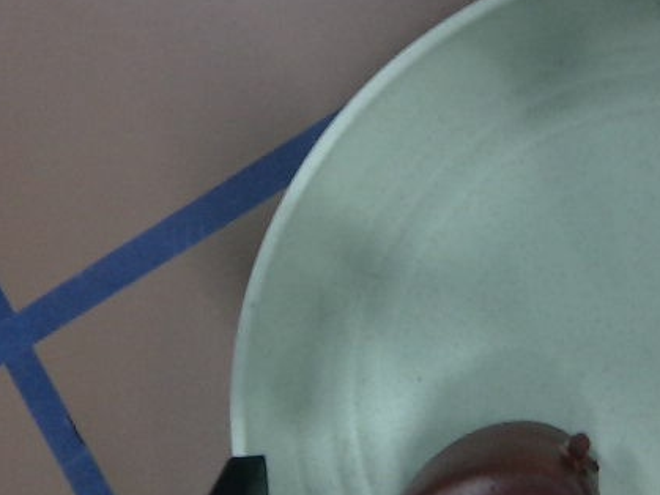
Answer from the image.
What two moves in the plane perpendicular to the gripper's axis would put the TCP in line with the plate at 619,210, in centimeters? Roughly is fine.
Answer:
The gripper should go 3 centimeters to the right and 6 centimeters up.
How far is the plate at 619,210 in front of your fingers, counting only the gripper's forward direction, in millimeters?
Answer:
Roughly 16 millimeters ahead of the tips.
